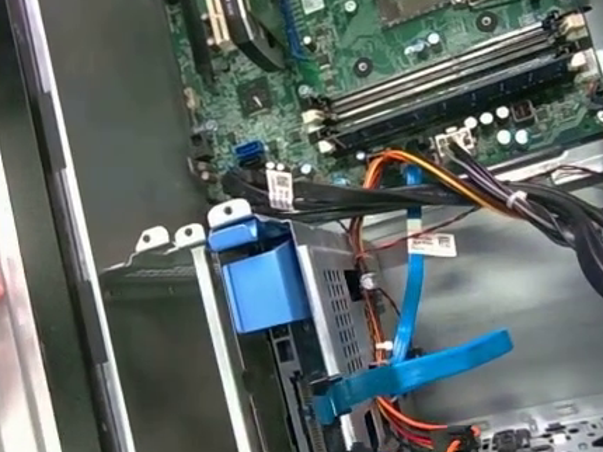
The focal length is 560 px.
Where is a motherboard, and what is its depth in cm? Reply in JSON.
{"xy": [337, 42], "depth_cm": 34.5}
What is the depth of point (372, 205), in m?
0.28
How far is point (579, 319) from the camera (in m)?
0.32
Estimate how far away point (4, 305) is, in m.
0.44
